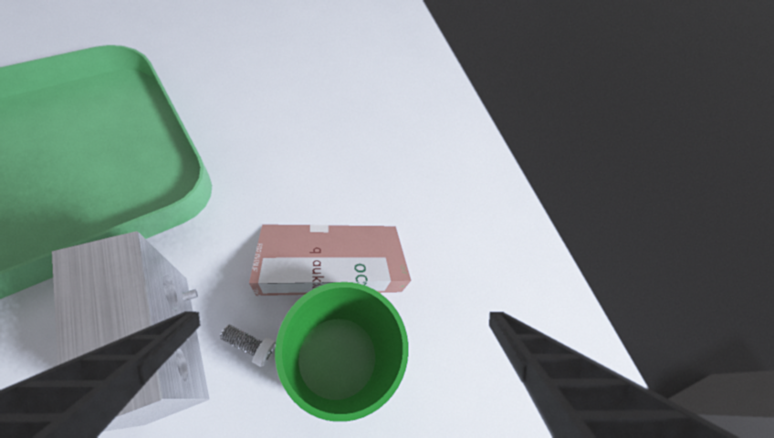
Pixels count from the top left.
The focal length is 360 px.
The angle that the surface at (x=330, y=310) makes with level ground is 81°.
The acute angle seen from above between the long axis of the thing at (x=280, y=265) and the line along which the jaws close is 4°.
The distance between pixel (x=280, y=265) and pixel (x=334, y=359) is 6.7 cm.
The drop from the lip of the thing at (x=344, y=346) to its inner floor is 5.5 cm.
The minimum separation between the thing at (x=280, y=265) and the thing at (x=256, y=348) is 2.2 cm.
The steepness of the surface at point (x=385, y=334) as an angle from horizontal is 84°.
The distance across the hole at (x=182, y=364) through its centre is 1.6 cm.
